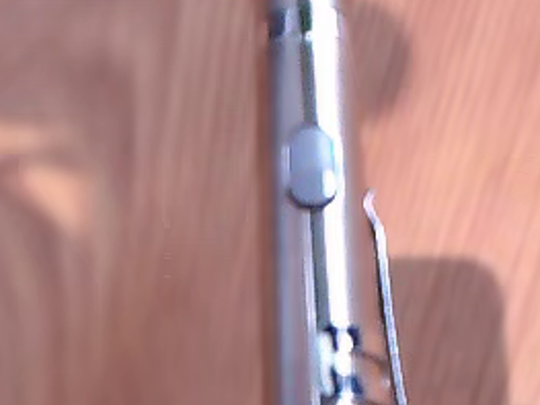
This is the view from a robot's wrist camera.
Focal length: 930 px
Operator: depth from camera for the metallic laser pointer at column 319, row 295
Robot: The metallic laser pointer at column 319, row 295 appears at a camera distance of 11.7 cm.
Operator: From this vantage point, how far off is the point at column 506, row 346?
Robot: The point at column 506, row 346 is at a depth of 17.9 cm.
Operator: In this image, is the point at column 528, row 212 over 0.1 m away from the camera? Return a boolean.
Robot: true
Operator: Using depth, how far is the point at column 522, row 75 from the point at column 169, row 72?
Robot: From the point at column 522, row 75 to the point at column 169, row 72 it is 7.2 cm.
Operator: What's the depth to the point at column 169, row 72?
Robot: From the lens, the point at column 169, row 72 is about 19.7 cm away.
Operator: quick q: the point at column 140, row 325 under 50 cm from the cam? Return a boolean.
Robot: true
